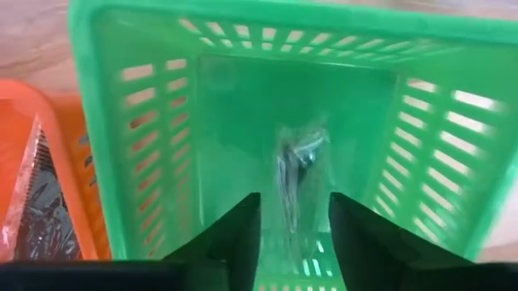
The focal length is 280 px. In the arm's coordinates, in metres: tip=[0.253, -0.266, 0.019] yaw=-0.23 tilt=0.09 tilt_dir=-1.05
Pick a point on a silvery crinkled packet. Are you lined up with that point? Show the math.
Silvery crinkled packet: pixel (38, 204)
Going straight down, the gripper lands at: (292, 173)
Error right in the picture ≈ -0.123 m
Error up in the picture ≈ -0.013 m
Picture right, in the arm's axes = (cos(yaw), sin(yaw)) = (cos(-0.23), sin(-0.23)) = (0.974, -0.228)
Picture up, in the arm's axes = (-sin(yaw), cos(yaw)) = (0.228, 0.974)
Move = error right × picture right + error up × picture up = -0.123 × (0.974, -0.228) + (-0.013) × (0.228, 0.974) = (-0.123, 0.015) m
New position = tip + move = (0.253, -0.266) + (-0.123, 0.015) = (0.130, -0.251) m
Length of the move = √((-0.123)² + 0.015²) = 0.124 m
Lined up (within 0.02 m)? 0.124 ≥ 0.02, so no
